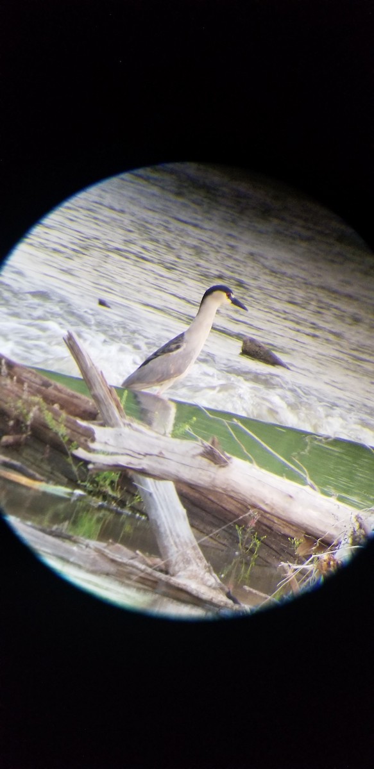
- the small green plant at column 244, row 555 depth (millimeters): 2894
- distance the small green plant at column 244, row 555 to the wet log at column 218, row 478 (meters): 0.33
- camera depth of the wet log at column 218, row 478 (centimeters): 288
